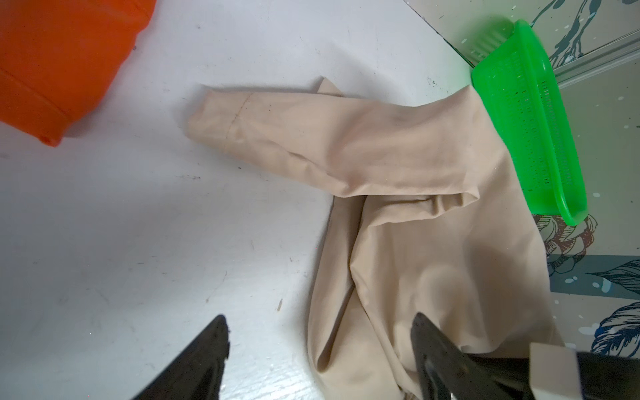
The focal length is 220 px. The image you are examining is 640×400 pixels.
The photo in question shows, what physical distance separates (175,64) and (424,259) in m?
0.239

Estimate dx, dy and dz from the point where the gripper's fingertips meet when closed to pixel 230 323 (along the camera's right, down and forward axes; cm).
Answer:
(-5.8, 2.9, 5.5)

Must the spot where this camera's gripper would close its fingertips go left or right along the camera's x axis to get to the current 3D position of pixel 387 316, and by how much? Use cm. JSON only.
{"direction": "right", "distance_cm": 5.9}

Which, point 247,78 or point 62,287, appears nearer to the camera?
point 62,287

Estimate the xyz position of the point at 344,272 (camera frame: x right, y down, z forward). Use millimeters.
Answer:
(22, 60, 189)

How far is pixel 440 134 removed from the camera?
172 millimetres

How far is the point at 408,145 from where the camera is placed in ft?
0.577

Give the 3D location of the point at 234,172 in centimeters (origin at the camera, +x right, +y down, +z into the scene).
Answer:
(-6.3, -1.6, 16.8)

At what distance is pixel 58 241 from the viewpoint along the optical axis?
0.112m

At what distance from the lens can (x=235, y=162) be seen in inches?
6.65

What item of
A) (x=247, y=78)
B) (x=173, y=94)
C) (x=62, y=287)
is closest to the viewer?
(x=62, y=287)

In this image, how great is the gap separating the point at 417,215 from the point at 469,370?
12.7 cm

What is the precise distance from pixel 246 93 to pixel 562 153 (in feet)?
2.384

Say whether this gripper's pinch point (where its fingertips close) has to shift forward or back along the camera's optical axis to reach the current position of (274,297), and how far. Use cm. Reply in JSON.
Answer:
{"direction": "forward", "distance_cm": 7.5}

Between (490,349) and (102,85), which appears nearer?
(102,85)

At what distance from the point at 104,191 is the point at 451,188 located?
22.3 centimetres

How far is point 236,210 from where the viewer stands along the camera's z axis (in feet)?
0.536

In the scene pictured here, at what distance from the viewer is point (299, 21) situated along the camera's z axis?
0.231 meters

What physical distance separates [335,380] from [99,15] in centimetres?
24.8

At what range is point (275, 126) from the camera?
0.593 feet

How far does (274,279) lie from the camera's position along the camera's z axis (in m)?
0.171

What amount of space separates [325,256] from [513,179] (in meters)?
0.172

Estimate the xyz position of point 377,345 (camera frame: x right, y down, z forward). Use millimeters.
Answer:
(46, 109, 175)

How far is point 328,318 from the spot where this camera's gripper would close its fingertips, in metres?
0.084

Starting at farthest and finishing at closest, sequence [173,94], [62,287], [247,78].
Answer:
[247,78]
[173,94]
[62,287]

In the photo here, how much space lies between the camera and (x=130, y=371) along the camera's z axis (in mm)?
119
